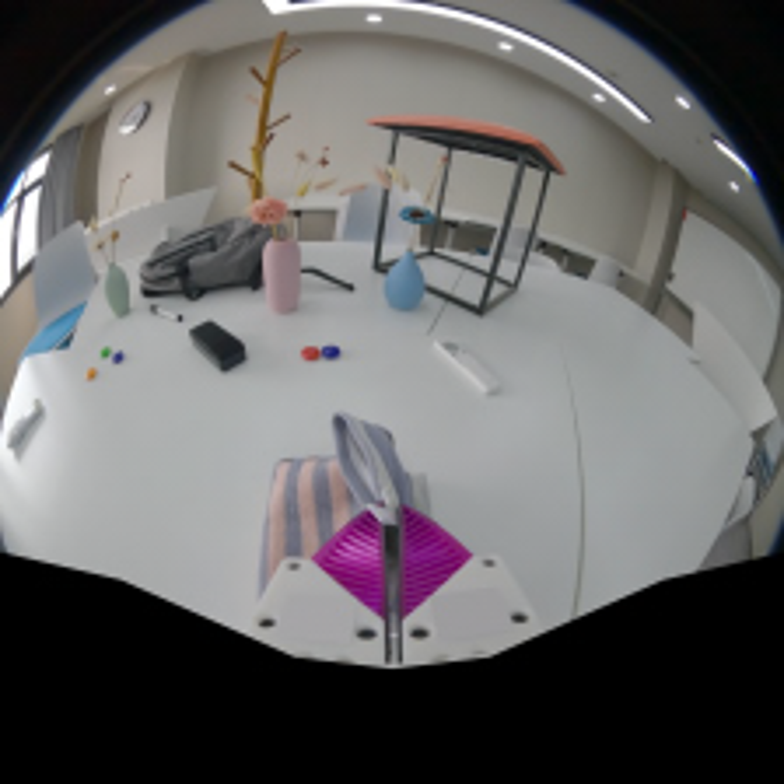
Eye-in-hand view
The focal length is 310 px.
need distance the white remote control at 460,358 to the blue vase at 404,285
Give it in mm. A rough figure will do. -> 210
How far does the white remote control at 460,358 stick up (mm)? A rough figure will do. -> 16
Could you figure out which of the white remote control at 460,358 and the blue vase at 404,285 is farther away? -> blue vase
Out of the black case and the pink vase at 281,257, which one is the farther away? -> pink vase
